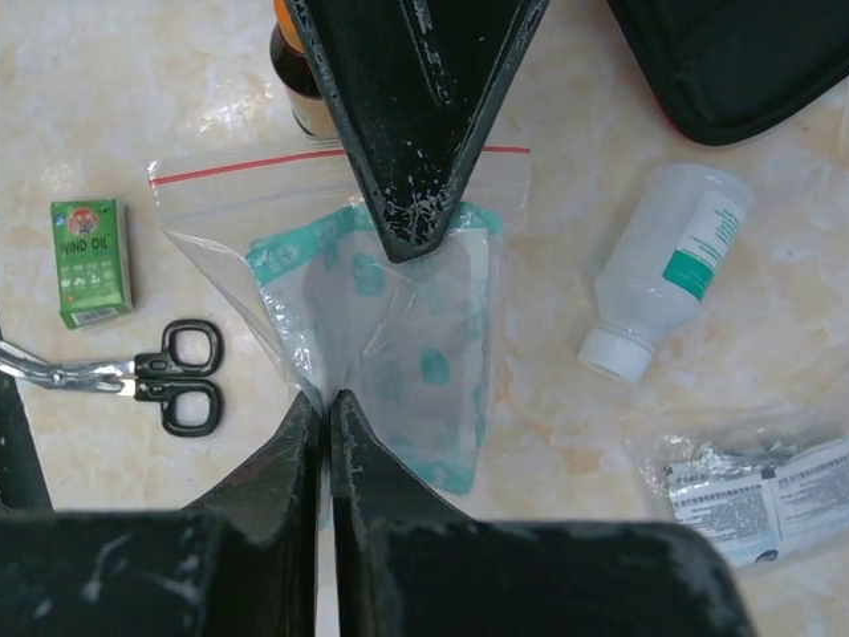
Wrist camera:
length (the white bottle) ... 0.10 metres
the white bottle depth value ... 0.25 metres
